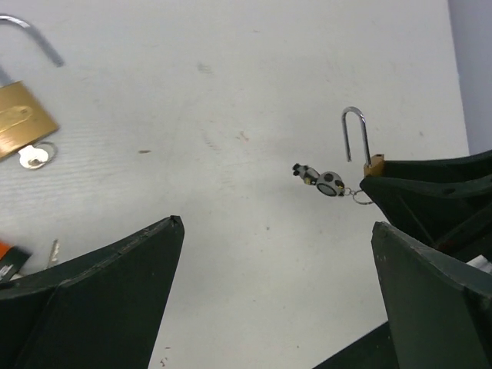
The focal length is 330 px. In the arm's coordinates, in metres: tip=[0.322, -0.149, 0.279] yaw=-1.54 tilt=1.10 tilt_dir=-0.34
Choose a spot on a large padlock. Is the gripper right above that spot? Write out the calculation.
Large padlock: pixel (7, 119)
Going straight down, the gripper lands at: (143, 220)
Offset right in the picture ≈ -0.122 m
Offset up in the picture ≈ 0.089 m
Picture right, in the arm's axes = (cos(yaw), sin(yaw)) = (cos(-1.54), sin(-1.54)) = (0.031, -1.000)
Picture up, in the arm's axes = (-sin(yaw), cos(yaw)) = (1.000, 0.031)
Move = offset right × picture right + offset up × picture up = -0.122 × (0.031, -1.000) + 0.089 × (1.000, 0.031) = (0.085, 0.125) m
New position = tip + move = (0.322, -0.149) + (0.085, 0.125) = (0.407, -0.024) m
Distance to move = √(0.085² + 0.125²) = 0.151 m
Lined up (within 0.02 m)? 0.151 ≥ 0.02, so no
